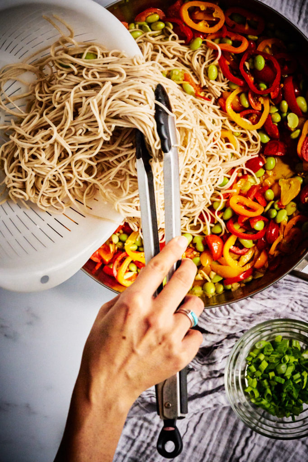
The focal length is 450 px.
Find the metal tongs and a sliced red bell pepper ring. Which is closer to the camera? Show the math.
Metal tongs: pixel (149, 230), depth: about 34.6 cm
Sliced red bell pepper ring: pixel (250, 76), depth: about 44.5 cm
Comparison: 34.6 < 44.5
Answer: metal tongs
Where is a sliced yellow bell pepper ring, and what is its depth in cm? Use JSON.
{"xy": [238, 117], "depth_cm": 45.1}
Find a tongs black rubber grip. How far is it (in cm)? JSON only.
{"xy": [162, 117], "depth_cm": 36.2}
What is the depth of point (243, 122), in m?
0.453
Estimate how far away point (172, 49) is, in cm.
44.7
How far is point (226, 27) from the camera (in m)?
0.439
